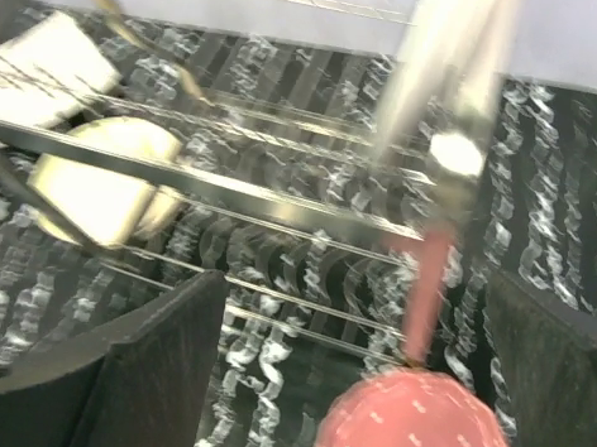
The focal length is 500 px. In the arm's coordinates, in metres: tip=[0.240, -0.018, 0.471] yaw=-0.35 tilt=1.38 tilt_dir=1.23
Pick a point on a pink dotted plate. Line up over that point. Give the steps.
Pink dotted plate: pixel (409, 443)
Where the gripper would land: (375, 429)
Error right in the picture ≈ 0.034 m
Error up in the picture ≈ -0.015 m
Picture right, in the arm's axes = (cos(yaw), sin(yaw)) = (cos(-0.35), sin(-0.35)) = (0.939, -0.343)
Picture up, in the arm's axes = (-sin(yaw), cos(yaw)) = (0.343, 0.939)
Move = error right × picture right + error up × picture up = 0.034 × (0.939, -0.343) + (-0.015) × (0.343, 0.939) = (0.027, -0.026) m
New position = tip + move = (0.240, -0.018) + (0.027, -0.026) = (0.267, -0.044) m
Length of the move = √(0.027² + (-0.026)²) = 0.037 m
Lined up to begin with (within 0.02 m)? 0.037 ≥ 0.02, so no
